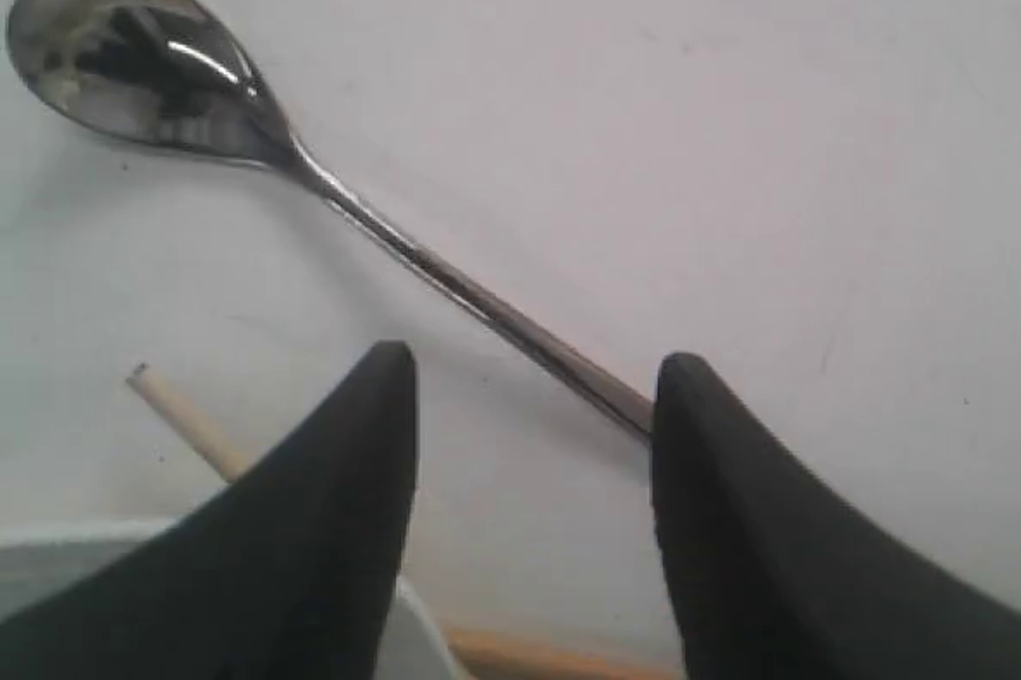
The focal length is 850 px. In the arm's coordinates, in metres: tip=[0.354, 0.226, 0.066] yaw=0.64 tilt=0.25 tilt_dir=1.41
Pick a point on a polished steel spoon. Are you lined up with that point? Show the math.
Polished steel spoon: pixel (116, 50)
Spot straight below the gripper: (490, 327)
Error right in the picture ≈ -0.067 m
Error up in the picture ≈ 0.055 m
Picture right, in the arm's axes = (cos(yaw), sin(yaw)) = (cos(0.64), sin(0.64)) = (0.802, 0.597)
Picture up, in the arm's axes = (-sin(yaw), cos(yaw)) = (-0.597, 0.802)
Move = error right × picture right + error up × picture up = -0.067 × (0.802, 0.597) + 0.055 × (-0.597, 0.802) = (-0.087, 0.004) m
Target = tip + move = (0.354, 0.226) + (-0.087, 0.004) = (0.267, 0.230) m
Distance to move = √((-0.087)² + 0.004²) = 0.087 m
Lined up (within 0.02 m)? 0.087 ≥ 0.02, so no
